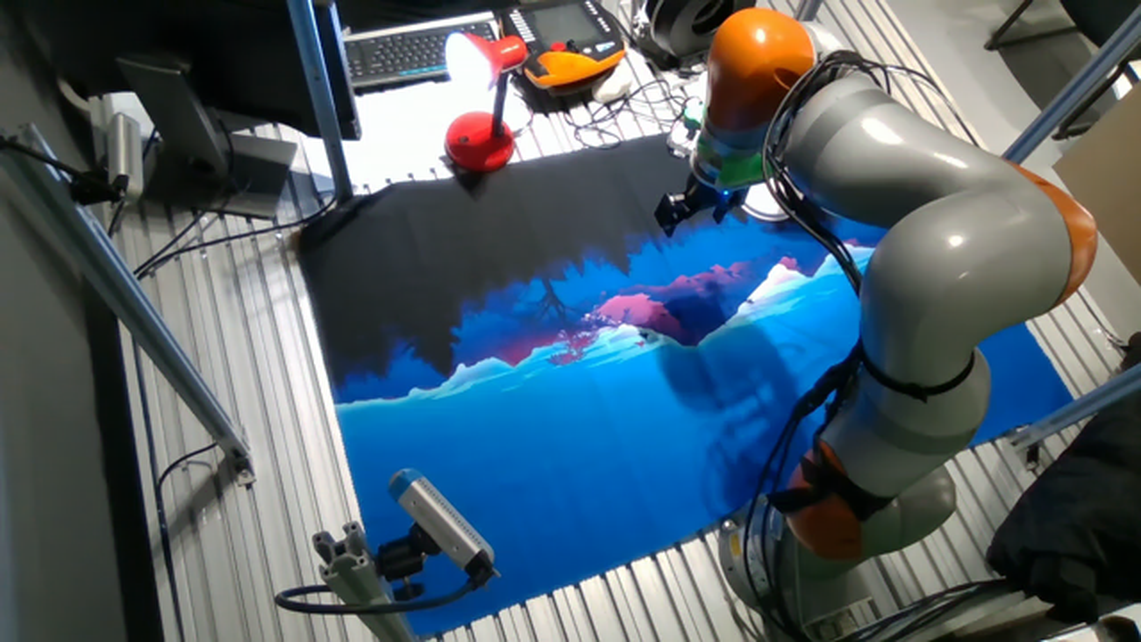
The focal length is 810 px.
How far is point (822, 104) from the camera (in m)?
0.87
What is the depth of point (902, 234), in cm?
72.9
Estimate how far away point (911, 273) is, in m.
0.71
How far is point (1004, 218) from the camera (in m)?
0.71
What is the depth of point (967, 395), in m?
0.80
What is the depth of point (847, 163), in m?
0.83
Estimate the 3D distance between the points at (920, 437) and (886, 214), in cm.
23.6
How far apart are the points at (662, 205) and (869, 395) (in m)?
0.50
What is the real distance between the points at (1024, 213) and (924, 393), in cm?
19.3
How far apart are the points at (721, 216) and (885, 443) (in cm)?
55.5
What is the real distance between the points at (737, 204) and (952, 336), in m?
0.62
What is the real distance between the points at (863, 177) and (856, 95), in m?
0.10
